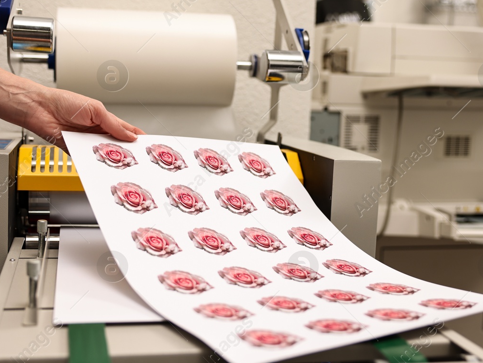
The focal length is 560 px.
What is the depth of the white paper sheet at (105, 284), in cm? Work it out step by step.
Edge pixels: (52, 319), (164, 319)
Real size ≈ 12.1 cm
Size in the image = 164 − 52 = 112 px
Depth = focal length × real size / size in the image = 560 × 12.1 / 112 = 60.5 cm
